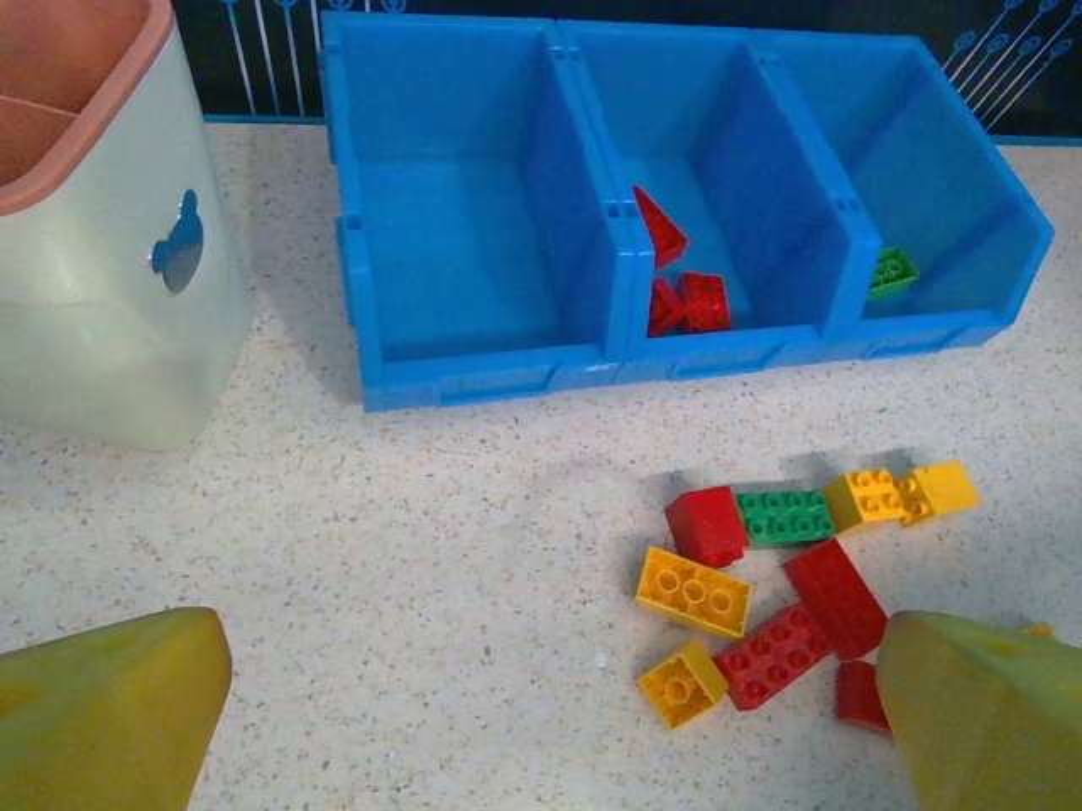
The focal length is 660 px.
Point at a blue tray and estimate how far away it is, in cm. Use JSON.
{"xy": [494, 142], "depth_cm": 50.2}
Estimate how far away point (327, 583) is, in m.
0.358
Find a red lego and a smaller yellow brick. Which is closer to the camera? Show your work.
Red lego: pixel (824, 575), depth ~ 38.9 cm
Smaller yellow brick: pixel (685, 685), depth ~ 34.7 cm
Comparison: 34.7 < 38.9
Closer to the camera: smaller yellow brick
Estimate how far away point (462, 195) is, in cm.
50.0
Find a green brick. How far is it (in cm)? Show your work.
Location: (780, 519)
Edge pixels: (783, 493), (787, 545)
Span in the image = sqrt((787 - 783)**2 + (545 - 493)**2) = 52 px
Real span ~ 3.3 cm
Distance = focal length * real span / span in the image = 660 * 3.3 / 52 = 41.9 cm
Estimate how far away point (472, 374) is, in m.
0.369
